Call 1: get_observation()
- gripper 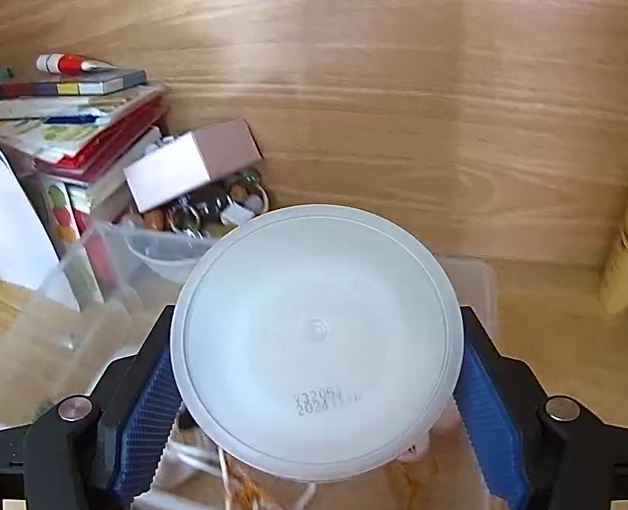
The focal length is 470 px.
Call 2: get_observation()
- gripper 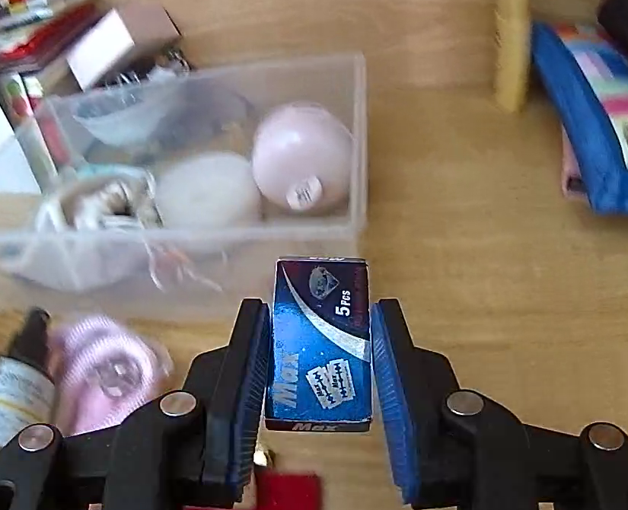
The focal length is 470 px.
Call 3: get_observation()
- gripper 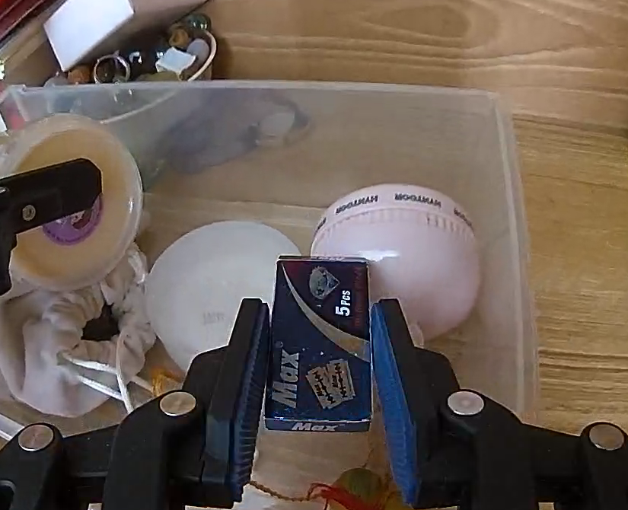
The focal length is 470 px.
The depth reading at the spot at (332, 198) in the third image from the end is 36 cm.
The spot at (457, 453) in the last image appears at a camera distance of 7 cm.
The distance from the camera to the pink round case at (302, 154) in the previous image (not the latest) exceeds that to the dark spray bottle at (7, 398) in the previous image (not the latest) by 9 cm.
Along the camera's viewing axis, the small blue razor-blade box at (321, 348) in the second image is 11 cm out.
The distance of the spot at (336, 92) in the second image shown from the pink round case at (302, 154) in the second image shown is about 7 cm.
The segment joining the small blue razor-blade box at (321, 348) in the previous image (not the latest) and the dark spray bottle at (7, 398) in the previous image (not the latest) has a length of 14 cm.
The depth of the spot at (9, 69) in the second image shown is 30 cm.
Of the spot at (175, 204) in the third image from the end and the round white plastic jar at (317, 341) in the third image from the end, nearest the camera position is the round white plastic jar at (317, 341) in the third image from the end.
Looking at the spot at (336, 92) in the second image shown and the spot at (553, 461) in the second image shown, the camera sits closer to the spot at (553, 461) in the second image shown.
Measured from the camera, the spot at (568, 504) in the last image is 6 cm away.
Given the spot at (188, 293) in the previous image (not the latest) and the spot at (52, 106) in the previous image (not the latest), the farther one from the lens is the spot at (52, 106) in the previous image (not the latest).
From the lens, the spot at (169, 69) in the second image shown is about 36 cm away.
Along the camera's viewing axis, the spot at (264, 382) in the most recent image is 11 cm out.
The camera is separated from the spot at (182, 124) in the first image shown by 36 cm.
